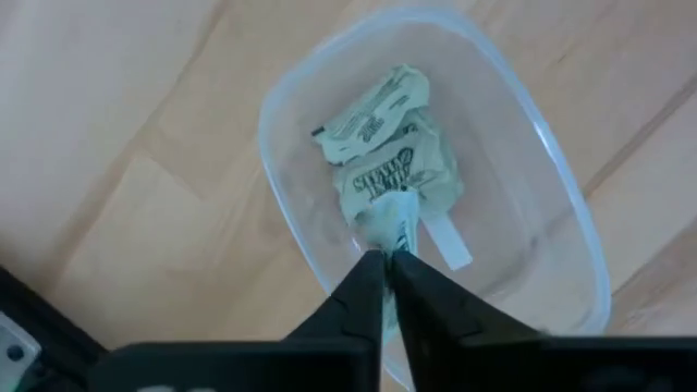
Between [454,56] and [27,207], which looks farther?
[27,207]

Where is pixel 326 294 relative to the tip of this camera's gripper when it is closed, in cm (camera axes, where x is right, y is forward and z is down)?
(-2.3, 7.3, 3.0)

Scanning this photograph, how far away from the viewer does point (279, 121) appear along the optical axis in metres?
0.17

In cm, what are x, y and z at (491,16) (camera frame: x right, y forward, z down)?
(6.0, 14.9, -7.8)

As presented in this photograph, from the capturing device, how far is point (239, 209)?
0.18m

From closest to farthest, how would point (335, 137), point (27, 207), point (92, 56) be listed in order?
point (335, 137), point (92, 56), point (27, 207)

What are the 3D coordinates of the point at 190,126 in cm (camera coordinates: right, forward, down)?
(-8.0, 17.4, -3.6)

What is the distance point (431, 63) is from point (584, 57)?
6.4cm

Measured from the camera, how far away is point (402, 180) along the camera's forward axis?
0.15 metres

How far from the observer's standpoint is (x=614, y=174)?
15.6 centimetres

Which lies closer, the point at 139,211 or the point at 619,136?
the point at 619,136

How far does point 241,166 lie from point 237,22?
67mm

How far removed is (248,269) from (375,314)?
13.2 cm

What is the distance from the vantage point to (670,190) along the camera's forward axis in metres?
0.15

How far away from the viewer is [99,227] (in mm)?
190

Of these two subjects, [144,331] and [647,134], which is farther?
[144,331]

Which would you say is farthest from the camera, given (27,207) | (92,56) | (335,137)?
(27,207)

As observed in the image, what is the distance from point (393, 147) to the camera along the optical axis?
0.482 feet

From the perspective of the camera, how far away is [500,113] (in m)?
0.16

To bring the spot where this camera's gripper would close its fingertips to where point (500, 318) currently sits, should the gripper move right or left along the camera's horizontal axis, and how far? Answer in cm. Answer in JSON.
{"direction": "right", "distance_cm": 1.7}

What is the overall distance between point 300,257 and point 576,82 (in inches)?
5.89

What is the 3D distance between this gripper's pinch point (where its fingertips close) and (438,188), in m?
0.06

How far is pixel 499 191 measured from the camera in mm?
162

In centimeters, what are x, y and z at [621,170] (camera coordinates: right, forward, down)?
(12.0, 15.5, -1.3)

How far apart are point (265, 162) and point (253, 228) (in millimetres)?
34

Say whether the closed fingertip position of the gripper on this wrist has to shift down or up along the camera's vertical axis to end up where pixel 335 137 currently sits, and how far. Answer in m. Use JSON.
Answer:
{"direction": "up", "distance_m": 0.045}

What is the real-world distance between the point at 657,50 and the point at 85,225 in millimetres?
286
